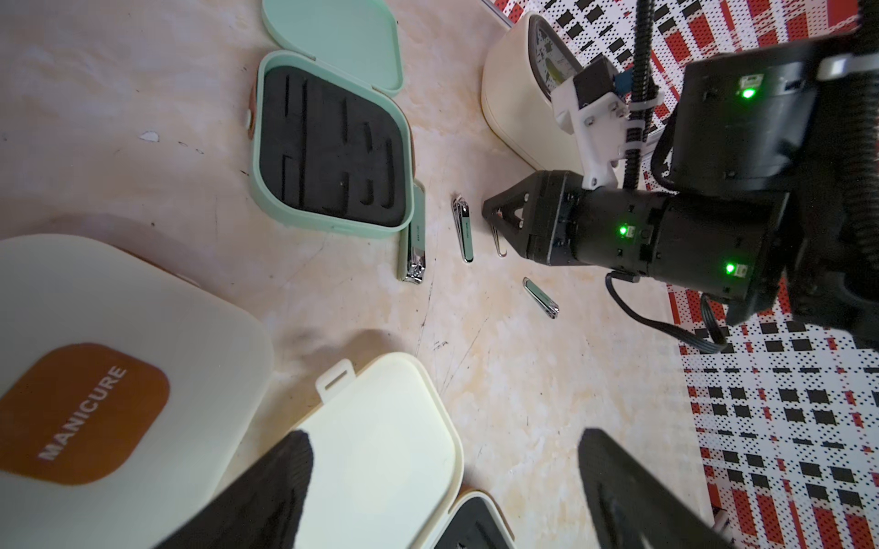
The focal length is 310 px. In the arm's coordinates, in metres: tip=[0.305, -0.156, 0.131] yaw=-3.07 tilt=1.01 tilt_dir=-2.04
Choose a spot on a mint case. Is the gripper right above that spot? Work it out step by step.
Mint case: at (333, 38)
Where the gripper would land: (319, 420)
Gap right in the picture ≈ -0.027 m, ignoring height (the point only appears right of the landing spot because of the viewpoint)
Gap up in the picture ≈ 0.248 m
Picture right, in the arm's axes = (cos(yaw), sin(yaw)) = (cos(-3.07), sin(-3.07)) = (-0.997, -0.072)
Picture up, in the arm's axes = (-sin(yaw), cos(yaw)) = (0.072, -0.997)
Move = gap right × picture right + gap up × picture up = -0.027 × (-0.997, -0.072) + 0.248 × (0.072, -0.997) = (0.045, -0.245) m
Target = tip + move = (0.305, -0.156) + (0.045, -0.245) = (0.350, -0.401) m
Length of the move = √(0.045² + (-0.245)²) = 0.249 m
Lined up (within 0.02 m)? 0.249 ≥ 0.02, so no
